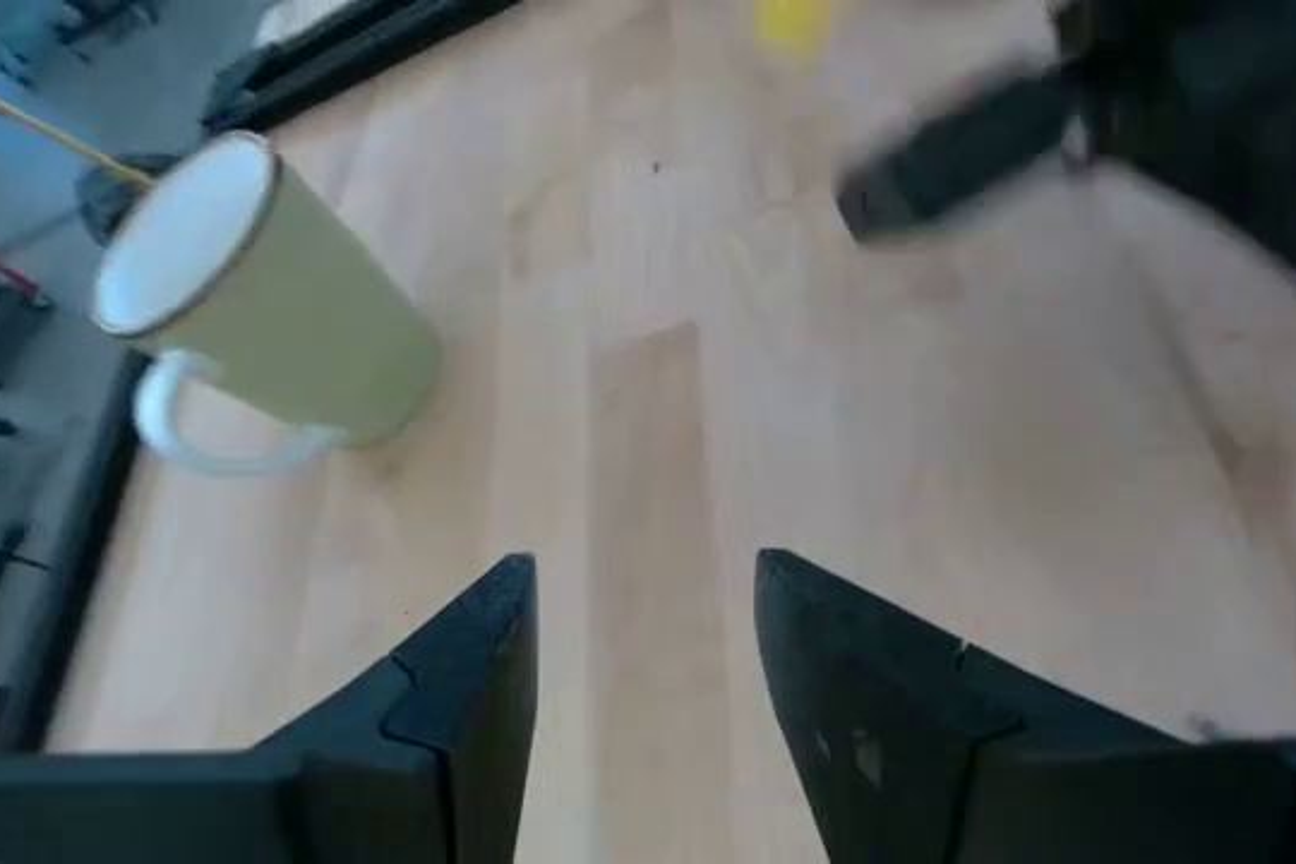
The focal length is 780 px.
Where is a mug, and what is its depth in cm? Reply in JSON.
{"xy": [243, 289], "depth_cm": 27.5}
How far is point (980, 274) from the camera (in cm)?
26.0
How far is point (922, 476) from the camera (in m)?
0.240
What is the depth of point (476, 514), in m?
0.317
